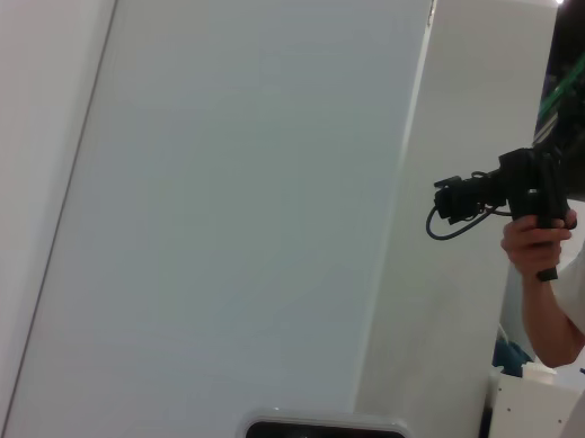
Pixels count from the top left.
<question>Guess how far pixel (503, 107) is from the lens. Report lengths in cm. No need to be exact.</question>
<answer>191cm</answer>
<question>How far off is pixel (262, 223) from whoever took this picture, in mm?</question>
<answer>815mm</answer>
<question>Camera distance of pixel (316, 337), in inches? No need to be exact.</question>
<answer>31in</answer>
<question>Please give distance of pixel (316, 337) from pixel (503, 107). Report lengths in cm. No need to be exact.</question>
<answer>132cm</answer>
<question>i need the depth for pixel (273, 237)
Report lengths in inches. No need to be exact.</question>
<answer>32in</answer>
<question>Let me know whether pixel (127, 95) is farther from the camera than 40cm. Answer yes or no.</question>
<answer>yes</answer>
